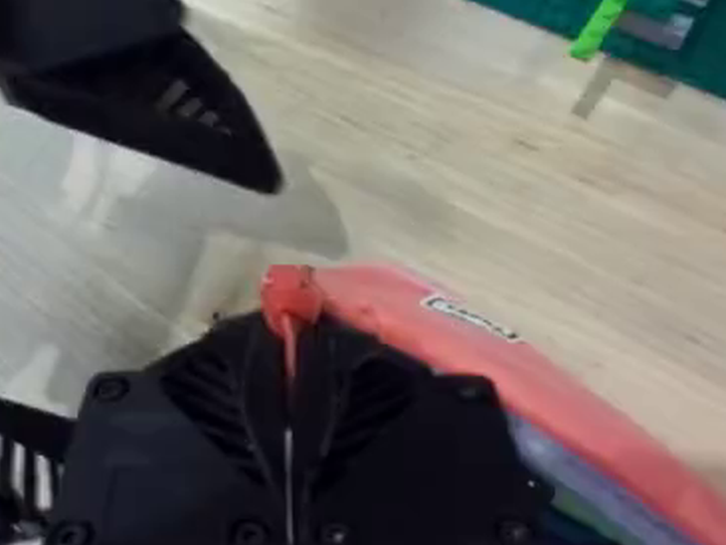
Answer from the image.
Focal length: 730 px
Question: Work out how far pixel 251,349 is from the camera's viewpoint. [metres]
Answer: Pixel 251,349 sits about 0.161 metres away.

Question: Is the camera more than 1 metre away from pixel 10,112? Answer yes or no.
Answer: No.

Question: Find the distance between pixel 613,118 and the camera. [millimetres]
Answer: It's about 333 millimetres away.

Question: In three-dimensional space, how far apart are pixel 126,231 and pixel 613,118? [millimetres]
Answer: That's roughly 233 millimetres.

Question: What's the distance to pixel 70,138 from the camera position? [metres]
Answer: Its depth is about 0.378 metres.

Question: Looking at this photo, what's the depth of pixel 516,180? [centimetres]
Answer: That's 33.2 centimetres.

